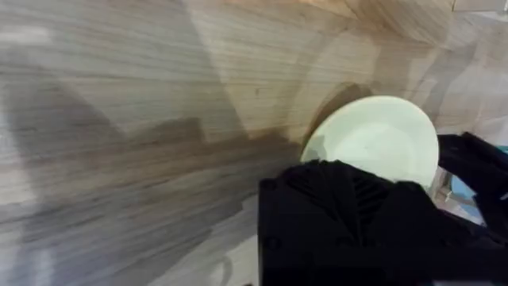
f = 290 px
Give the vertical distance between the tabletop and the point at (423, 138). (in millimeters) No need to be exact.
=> 48 mm
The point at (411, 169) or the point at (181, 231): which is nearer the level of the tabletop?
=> the point at (181, 231)
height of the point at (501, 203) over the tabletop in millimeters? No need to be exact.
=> 90 mm
